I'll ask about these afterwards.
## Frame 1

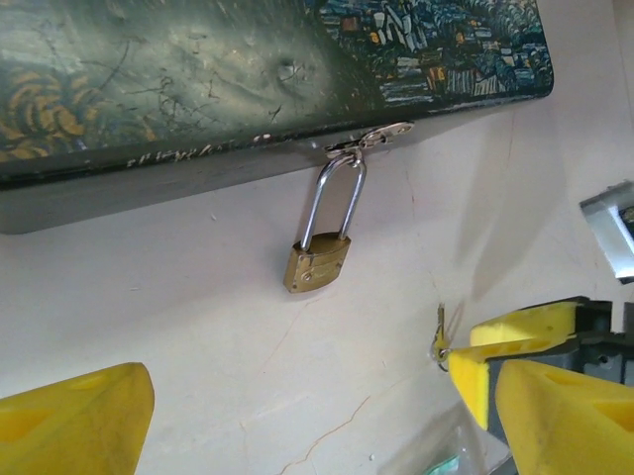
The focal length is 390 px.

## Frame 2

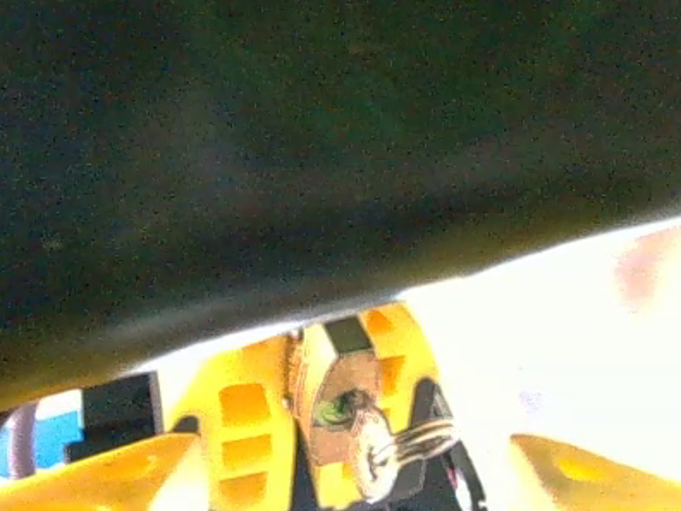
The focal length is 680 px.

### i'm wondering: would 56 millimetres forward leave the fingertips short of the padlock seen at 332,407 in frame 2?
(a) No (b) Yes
a

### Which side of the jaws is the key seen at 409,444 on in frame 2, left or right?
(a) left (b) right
b

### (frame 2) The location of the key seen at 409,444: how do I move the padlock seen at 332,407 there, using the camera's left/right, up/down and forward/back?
Right: 17 millimetres, down: 14 millimetres, forward: 19 millimetres.

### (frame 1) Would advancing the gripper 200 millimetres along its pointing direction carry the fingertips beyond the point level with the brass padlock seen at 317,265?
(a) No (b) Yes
b

